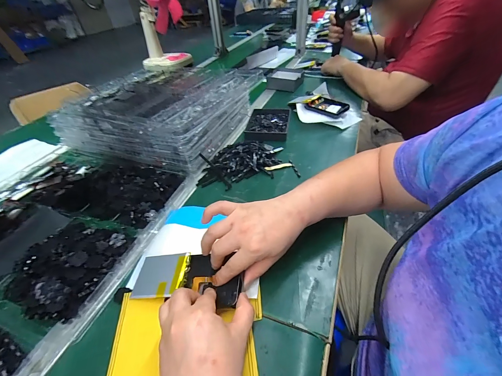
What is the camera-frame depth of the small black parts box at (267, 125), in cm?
66.5
